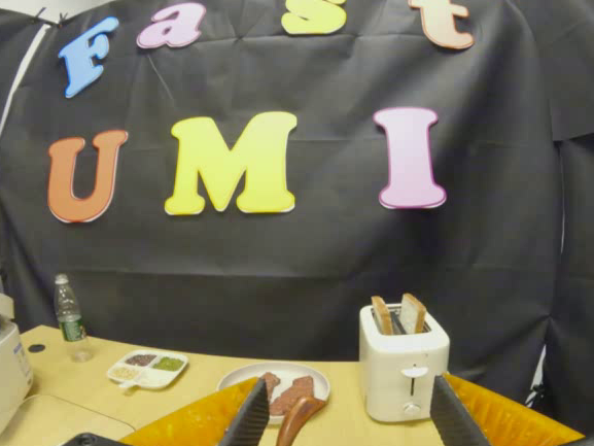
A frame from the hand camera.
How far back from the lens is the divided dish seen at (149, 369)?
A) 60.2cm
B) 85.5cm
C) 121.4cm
A

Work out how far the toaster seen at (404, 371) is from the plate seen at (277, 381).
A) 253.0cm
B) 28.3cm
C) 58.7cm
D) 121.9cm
B

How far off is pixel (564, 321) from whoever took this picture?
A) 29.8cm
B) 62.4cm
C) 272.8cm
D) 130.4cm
B

